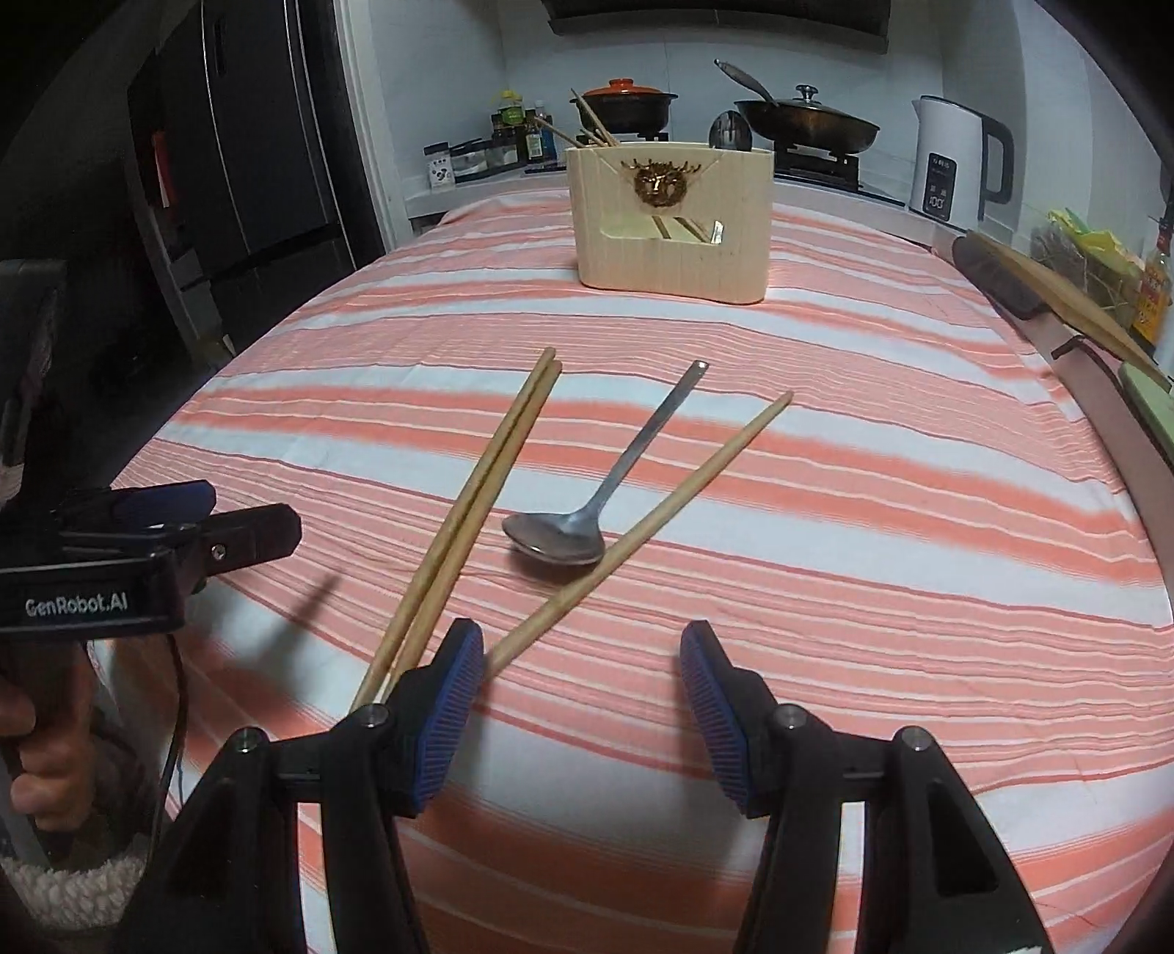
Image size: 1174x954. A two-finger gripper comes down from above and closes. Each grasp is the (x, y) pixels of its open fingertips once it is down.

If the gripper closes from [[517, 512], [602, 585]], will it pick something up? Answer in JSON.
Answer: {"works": true}

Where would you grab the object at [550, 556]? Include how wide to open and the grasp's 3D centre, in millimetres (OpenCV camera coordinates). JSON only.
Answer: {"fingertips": [[500, 503], [620, 602]], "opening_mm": 67, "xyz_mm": [-9, 15, 166]}

